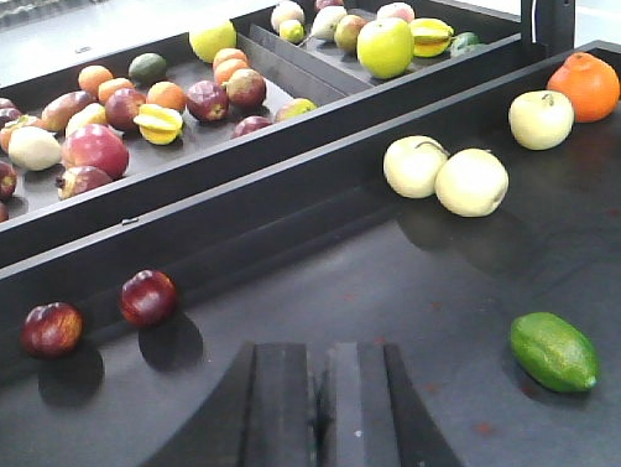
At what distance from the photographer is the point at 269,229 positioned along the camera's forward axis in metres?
0.833

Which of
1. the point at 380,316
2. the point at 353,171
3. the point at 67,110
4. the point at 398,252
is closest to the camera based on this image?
the point at 380,316

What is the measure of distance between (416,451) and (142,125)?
1.093 meters

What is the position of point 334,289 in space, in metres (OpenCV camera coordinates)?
(0.028, 0.064, 0.700)

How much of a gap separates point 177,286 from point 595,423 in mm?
489

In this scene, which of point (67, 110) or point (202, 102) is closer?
point (202, 102)

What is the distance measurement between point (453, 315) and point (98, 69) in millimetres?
1077

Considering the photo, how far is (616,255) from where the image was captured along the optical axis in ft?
2.122

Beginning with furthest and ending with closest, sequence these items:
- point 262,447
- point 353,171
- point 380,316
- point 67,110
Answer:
point 67,110, point 353,171, point 380,316, point 262,447

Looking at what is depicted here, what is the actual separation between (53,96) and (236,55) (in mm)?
476

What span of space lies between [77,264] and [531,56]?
0.768m

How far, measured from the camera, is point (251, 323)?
0.680 metres

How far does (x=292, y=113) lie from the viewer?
3.159 ft

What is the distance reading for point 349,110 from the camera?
3.112 feet

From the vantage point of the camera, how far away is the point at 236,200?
0.809 m

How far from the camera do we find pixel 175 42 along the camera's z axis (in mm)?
1502

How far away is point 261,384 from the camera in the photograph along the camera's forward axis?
0.104 meters

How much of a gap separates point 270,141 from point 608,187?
465 millimetres

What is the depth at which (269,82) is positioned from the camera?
1300 millimetres

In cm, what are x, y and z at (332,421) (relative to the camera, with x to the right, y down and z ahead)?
(0.3, 2.9, 9.4)

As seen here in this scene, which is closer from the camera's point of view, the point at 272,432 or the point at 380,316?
the point at 272,432

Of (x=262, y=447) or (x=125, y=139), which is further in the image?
(x=125, y=139)

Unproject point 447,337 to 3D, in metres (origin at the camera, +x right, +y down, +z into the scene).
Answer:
(0.135, 0.102, 0.601)
